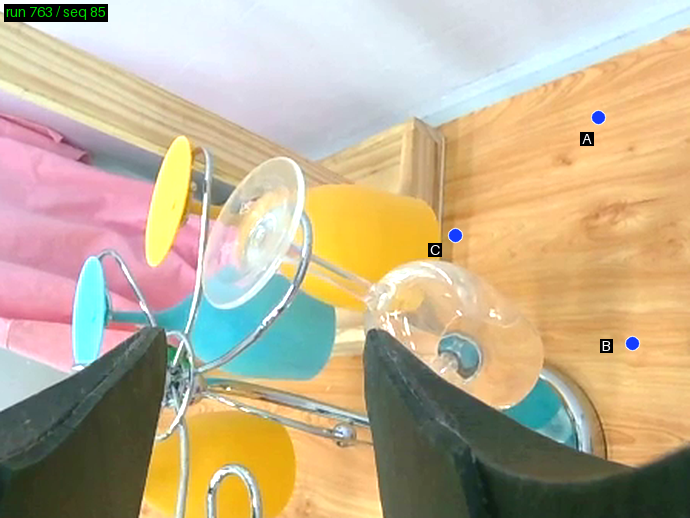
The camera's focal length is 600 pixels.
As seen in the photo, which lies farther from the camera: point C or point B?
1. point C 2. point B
1. point C

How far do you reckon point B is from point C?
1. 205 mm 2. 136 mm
1. 205 mm

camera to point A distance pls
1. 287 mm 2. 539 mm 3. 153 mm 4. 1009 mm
2. 539 mm

